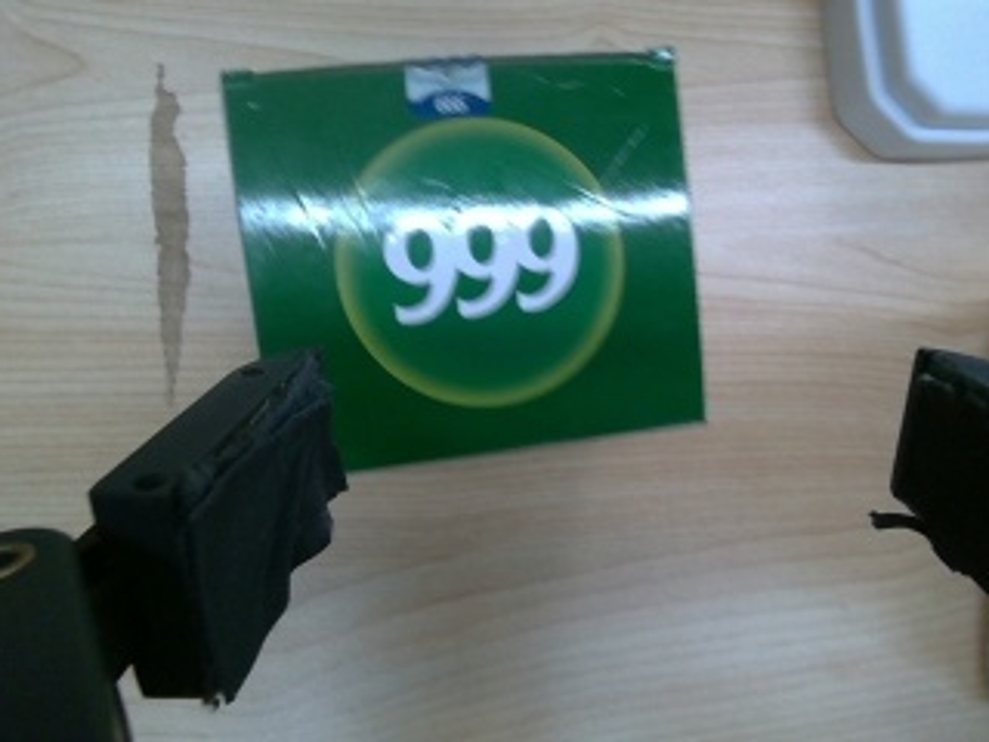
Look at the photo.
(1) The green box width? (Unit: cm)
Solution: Around 8.3 centimeters.
